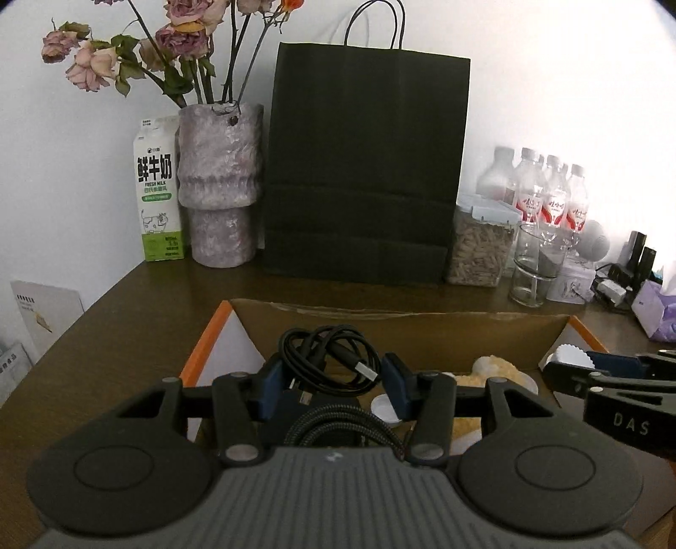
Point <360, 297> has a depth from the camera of 41.6 centimeters.
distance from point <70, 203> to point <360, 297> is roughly 68.7 centimeters
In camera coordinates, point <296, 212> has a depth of 41.4 centimeters.
